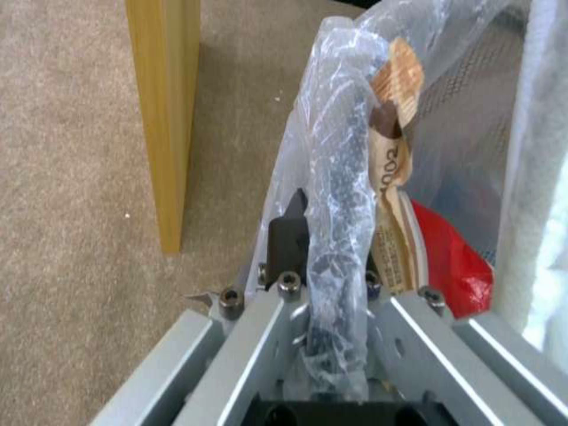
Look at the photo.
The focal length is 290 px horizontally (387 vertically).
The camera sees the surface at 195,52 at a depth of 50.8 cm.
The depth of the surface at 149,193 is 44.2 cm.
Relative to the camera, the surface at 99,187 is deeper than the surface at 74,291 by 6.4 cm.
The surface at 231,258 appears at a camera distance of 43.4 cm.
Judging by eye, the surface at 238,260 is 43.6 cm from the camera.
